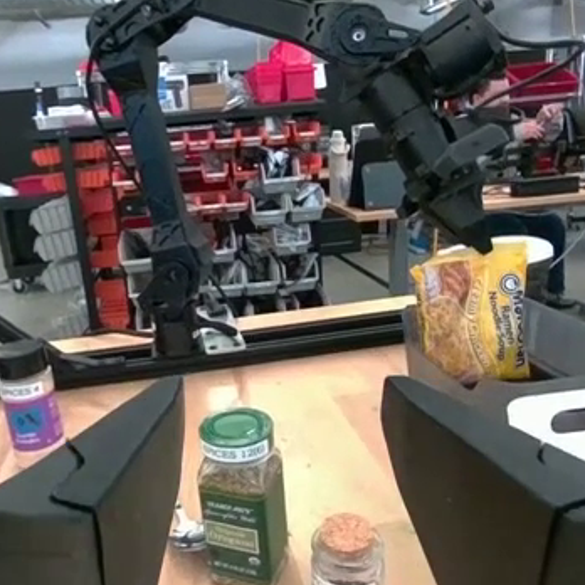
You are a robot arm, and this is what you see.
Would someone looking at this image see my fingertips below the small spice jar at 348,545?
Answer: no
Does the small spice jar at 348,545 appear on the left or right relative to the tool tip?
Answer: right
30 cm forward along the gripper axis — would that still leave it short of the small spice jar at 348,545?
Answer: no
